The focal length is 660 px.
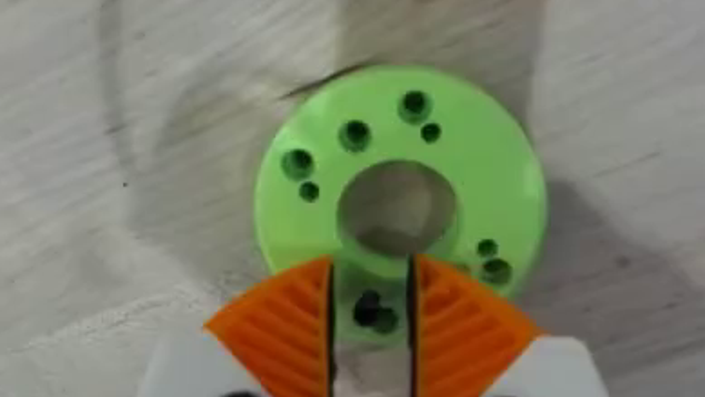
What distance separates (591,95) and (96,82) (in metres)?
0.154

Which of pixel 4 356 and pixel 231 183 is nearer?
pixel 231 183

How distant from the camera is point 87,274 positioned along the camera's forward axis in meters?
0.235

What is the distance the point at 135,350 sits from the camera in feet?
0.801

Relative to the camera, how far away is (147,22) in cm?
20.6

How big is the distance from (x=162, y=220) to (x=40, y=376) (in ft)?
0.279

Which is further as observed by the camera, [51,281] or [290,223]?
[51,281]

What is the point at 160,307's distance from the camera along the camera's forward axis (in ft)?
0.779

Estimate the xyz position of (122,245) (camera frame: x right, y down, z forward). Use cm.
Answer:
(-8.0, 1.7, 23.1)

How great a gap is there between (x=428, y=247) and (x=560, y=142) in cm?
5.4

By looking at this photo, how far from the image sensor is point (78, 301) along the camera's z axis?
0.239m

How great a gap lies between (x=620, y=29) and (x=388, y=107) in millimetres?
72

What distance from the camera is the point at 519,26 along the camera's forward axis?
19.8 cm

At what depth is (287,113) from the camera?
0.212 metres

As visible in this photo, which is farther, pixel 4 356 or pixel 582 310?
pixel 4 356

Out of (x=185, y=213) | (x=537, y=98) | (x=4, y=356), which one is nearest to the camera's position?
(x=537, y=98)

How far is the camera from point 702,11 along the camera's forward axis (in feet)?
0.635

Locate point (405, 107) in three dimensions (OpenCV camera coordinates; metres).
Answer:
(0.015, -0.026, 0.193)

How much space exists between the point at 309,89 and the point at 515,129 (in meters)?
0.065

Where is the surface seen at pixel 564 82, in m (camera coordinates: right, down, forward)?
(0.064, -0.035, 0.203)

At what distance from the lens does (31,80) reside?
21.5 cm

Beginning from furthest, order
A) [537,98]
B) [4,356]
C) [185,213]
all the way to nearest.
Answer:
[4,356]
[185,213]
[537,98]

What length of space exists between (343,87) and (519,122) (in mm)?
58
